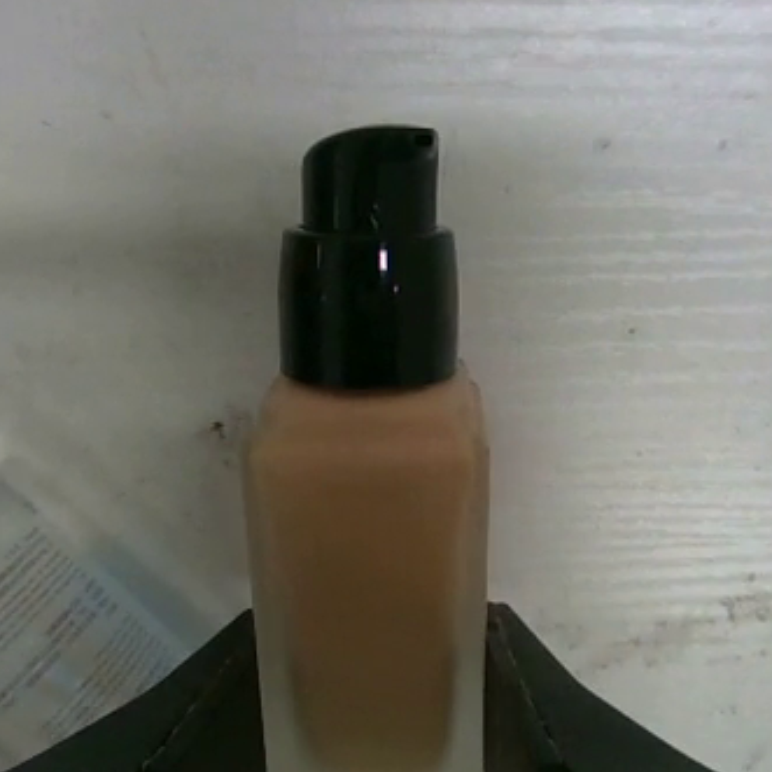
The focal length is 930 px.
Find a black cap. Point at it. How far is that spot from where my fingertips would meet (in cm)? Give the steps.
Where the fingertips would meet: at (378, 627), depth ≈ 14.9 cm
Black cap: at (367, 262), depth ≈ 11.8 cm
Ahead = object depth − fingertip depth = 11.8 − 14.9 = -3.1 cm
Right of the fingertips ≈ 0.0 cm
Down from the fingertips ≈ -5.1 cm
Distance = √(ahead² + right² + down²) = √((-3.1)² + 0.0² + (-5.1)²) = 6.0 cm
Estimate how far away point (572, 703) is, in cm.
10.0
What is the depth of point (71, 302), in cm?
15.0
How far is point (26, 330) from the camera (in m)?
0.152
